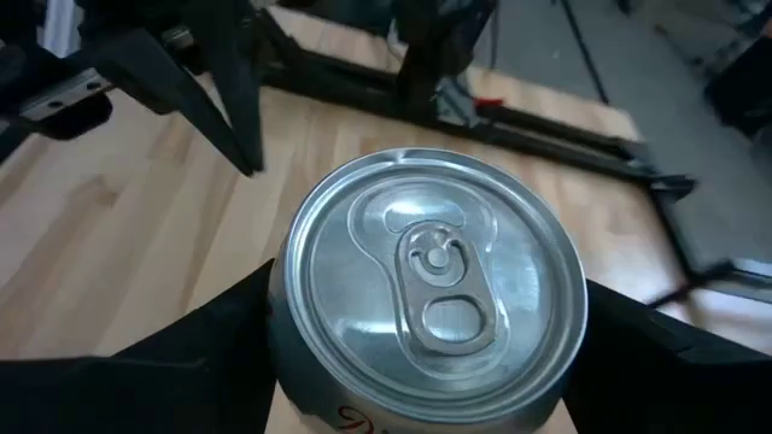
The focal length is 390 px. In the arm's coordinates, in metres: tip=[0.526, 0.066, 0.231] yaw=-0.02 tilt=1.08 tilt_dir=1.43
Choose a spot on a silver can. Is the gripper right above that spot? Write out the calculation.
Silver can: pixel (440, 277)
Where the gripper would land: (421, 279)
Gap right in the picture ≈ -0.006 m (measured in the arm's xy plane; from this camera angle, the point appears right of the landing spot)
Gap up in the picture ≈ -0.016 m
Picture right, in the arm's axes = (cos(yaw), sin(yaw)) = (cos(-0.02), sin(-0.02)) = (1.000, -0.020)
Picture up, in the arm's axes = (-sin(yaw), cos(yaw)) = (0.020, 1.000)
Move = gap right × picture right + gap up × picture up = -0.006 × (1.000, -0.020) + (-0.016) × (0.020, 1.000) = (-0.006, -0.016) m
Target = tip + move = (0.526, 0.066) + (-0.006, -0.016) = (0.520, 0.050) m
Distance to move = √((-0.006)² + (-0.016)²) = 0.017 m
Lined up (within 0.02 m)? 0.017 < 0.02, so yes
